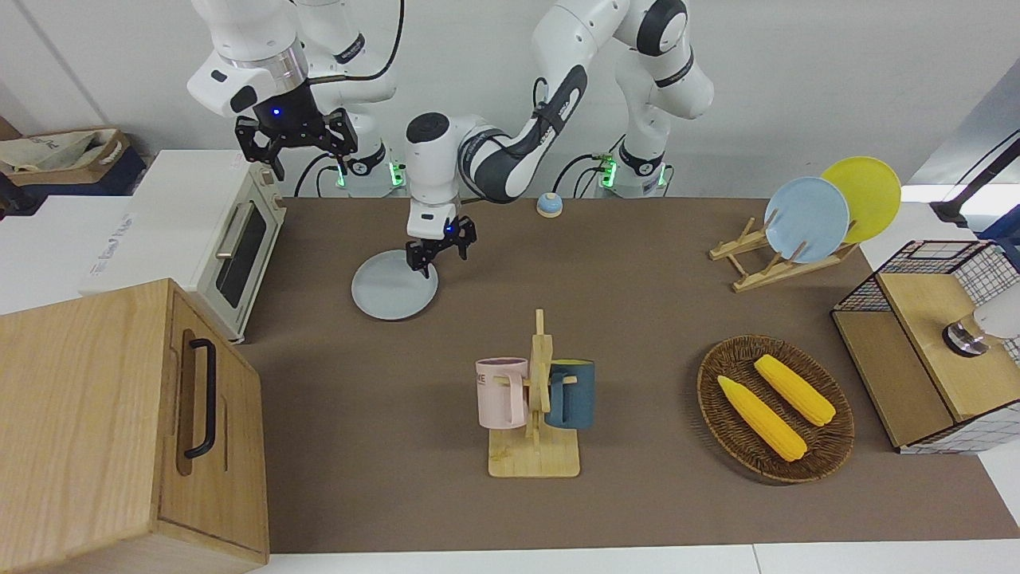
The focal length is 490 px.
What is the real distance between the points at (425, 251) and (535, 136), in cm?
33.6
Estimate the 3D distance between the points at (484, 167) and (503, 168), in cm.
3.1
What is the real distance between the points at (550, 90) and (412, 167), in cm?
25.5
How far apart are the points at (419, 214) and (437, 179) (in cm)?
7.9
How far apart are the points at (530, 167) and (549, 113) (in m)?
0.088
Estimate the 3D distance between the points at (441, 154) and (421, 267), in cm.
27.7
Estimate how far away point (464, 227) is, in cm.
99.0
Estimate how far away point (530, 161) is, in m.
0.799
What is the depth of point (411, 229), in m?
0.843
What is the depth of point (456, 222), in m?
0.922
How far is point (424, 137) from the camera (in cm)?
75.6
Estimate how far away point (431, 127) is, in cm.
76.2
